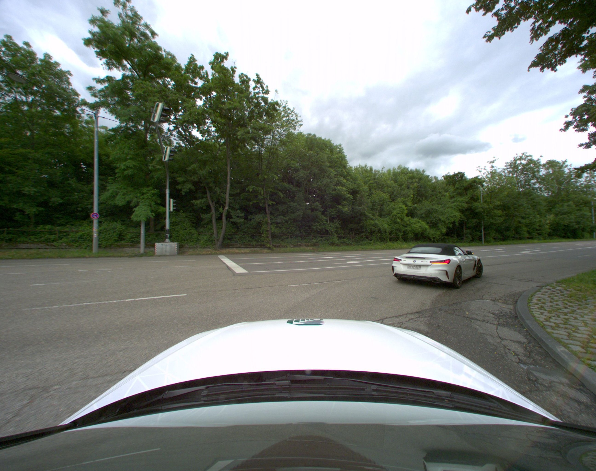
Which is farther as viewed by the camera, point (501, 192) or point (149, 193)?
point (501, 192)

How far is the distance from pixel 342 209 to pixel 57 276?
862 inches

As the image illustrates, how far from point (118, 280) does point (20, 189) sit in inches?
571

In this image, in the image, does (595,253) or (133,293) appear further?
(595,253)

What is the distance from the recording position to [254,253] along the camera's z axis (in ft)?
63.2

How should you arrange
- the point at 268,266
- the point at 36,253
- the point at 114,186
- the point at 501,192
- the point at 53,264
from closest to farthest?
the point at 268,266 → the point at 53,264 → the point at 36,253 → the point at 114,186 → the point at 501,192

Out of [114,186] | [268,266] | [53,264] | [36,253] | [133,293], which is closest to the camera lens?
[133,293]

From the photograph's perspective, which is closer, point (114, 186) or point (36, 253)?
point (36, 253)

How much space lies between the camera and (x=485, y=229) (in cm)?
3537

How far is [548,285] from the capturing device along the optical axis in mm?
6431

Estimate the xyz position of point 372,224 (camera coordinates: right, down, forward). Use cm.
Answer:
(855, -116, 2706)

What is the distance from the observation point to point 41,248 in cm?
1509

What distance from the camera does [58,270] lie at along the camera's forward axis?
32.7ft

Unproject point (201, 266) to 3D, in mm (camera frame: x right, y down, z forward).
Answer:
(-5117, 1613, 11305)

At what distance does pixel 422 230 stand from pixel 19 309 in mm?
32746

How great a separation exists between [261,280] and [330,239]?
17.3m

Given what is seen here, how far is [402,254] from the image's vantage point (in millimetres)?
7352

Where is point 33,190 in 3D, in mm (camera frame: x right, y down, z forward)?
(-17541, -2828, 14578)

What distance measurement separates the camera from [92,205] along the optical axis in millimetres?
17753

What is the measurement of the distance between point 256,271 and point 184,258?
8.67m

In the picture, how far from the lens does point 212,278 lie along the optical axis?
7.98 m

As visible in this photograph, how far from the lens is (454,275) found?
6.38m

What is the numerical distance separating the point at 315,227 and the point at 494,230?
3331cm
